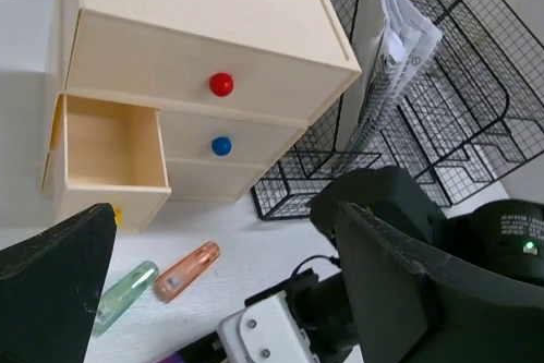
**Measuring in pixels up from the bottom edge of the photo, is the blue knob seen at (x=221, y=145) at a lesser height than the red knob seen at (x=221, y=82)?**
yes

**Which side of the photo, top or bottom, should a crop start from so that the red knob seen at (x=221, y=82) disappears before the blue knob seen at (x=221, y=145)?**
top

